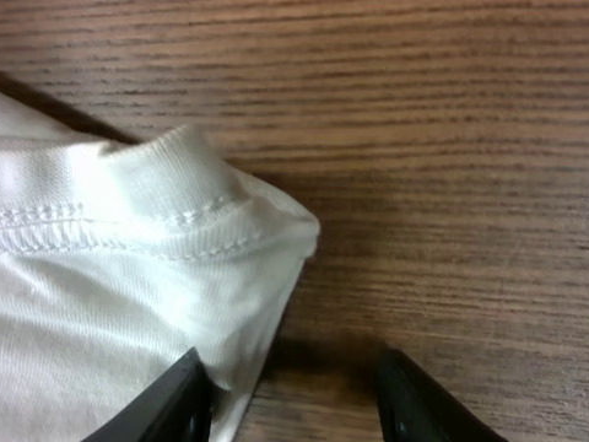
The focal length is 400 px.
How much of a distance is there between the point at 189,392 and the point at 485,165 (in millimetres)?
78

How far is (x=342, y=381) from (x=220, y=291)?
0.127 feet

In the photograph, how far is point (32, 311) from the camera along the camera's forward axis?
10.4 cm

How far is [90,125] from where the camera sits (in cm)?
10.2

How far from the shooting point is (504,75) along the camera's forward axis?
86mm

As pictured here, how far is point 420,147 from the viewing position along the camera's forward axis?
9.0cm

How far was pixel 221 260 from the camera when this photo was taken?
0.086 m

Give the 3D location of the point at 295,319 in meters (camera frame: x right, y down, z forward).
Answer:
(0.000, 0.025, 0.099)

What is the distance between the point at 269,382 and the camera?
0.102m

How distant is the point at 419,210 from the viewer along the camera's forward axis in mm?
92

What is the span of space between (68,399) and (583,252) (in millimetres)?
134

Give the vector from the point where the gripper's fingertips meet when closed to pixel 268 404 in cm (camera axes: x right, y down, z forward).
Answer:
(-0.9, 1.3, 0.8)

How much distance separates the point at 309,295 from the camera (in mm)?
98

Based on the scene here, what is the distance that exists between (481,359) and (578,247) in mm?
34

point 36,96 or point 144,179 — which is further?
point 36,96

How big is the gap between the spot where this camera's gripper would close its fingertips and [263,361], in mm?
11

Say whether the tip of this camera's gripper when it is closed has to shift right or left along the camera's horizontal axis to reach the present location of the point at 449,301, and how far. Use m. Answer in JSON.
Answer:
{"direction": "right", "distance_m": 0.035}

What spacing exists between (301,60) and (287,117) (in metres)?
0.013

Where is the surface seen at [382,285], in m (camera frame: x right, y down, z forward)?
(0.021, 0.015, 0.095)

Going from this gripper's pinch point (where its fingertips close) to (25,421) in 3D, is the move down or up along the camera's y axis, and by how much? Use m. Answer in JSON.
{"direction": "down", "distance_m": 0.021}

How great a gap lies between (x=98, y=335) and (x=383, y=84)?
0.094 metres

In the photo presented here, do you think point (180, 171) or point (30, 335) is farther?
point (30, 335)

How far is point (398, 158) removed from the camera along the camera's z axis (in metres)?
0.092

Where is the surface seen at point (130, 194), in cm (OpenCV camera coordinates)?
(-3.4, -0.6, 8.5)

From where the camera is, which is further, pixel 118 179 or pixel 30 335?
pixel 30 335
